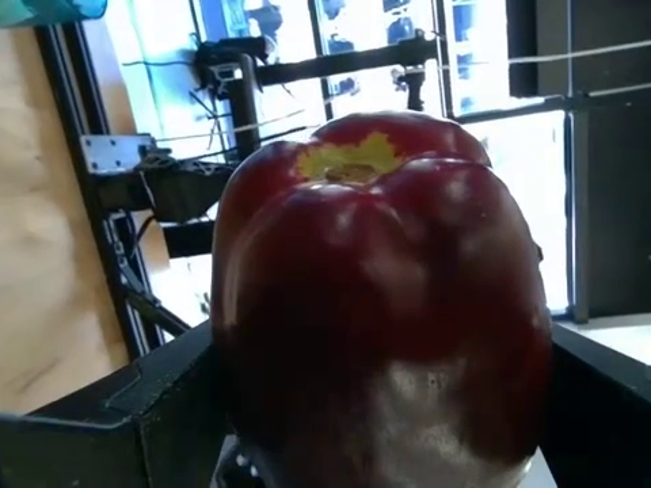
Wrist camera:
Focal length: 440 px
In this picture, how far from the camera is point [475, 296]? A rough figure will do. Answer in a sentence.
Along the camera's viewing axis, point [475, 296] is 3 inches out.
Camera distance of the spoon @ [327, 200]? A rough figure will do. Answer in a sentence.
I don't see a spoon.
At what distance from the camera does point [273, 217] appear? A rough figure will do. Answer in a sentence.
Relative to the camera, point [273, 217] sits at a depth of 3 inches.
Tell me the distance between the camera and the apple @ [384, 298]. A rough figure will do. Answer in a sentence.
The distance between the camera and the apple @ [384, 298] comes out to 3 inches.
